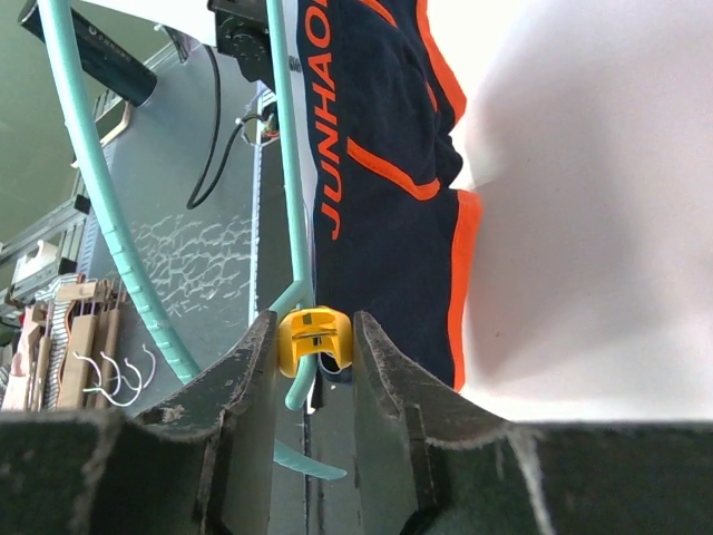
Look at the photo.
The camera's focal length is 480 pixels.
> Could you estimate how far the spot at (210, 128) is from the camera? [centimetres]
66.6cm.
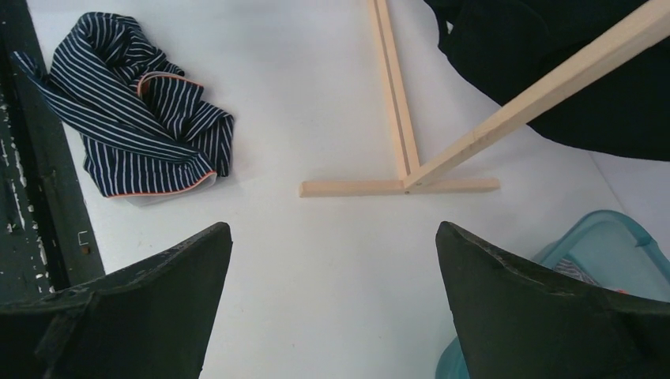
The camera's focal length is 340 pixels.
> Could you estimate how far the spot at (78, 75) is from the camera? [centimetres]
32.7cm.
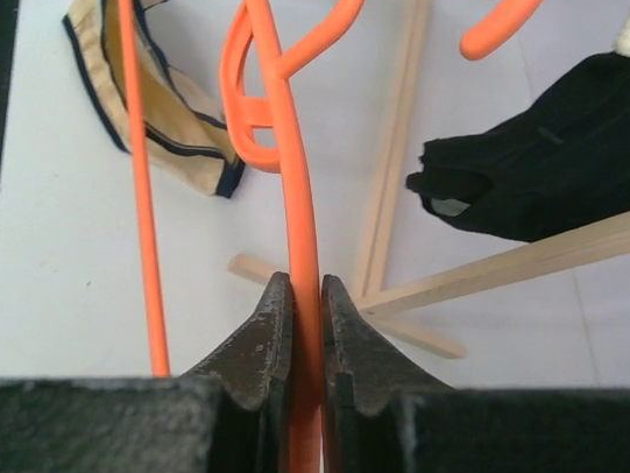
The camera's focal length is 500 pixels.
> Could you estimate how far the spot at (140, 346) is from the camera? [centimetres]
40.9cm.
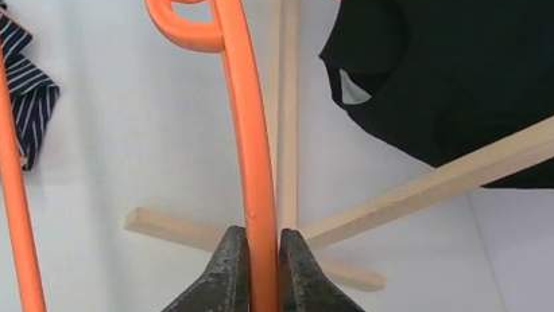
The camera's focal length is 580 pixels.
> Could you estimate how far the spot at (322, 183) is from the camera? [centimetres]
60.3cm.
